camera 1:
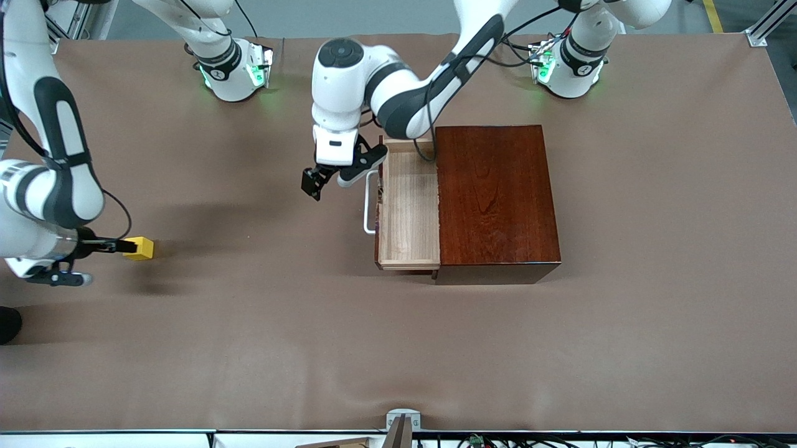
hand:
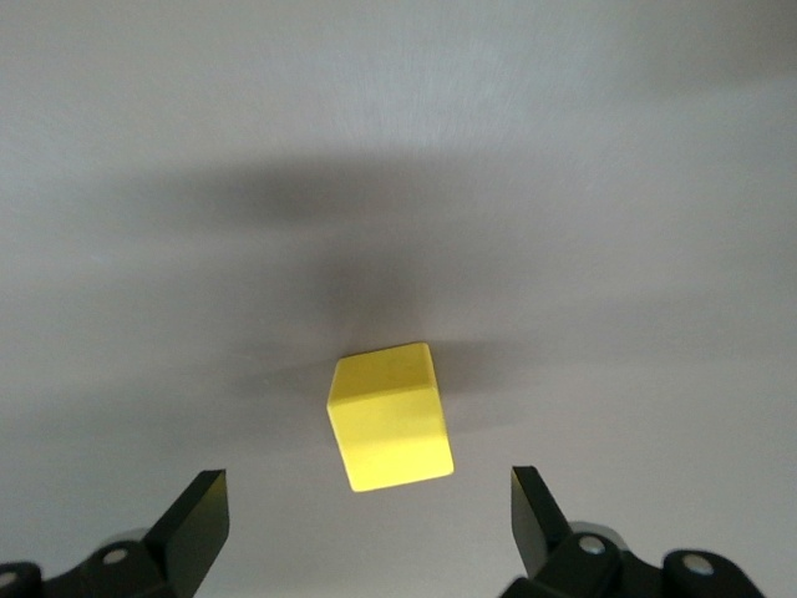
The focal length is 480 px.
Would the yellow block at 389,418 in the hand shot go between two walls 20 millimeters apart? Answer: No
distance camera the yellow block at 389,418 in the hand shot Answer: 217 millimeters
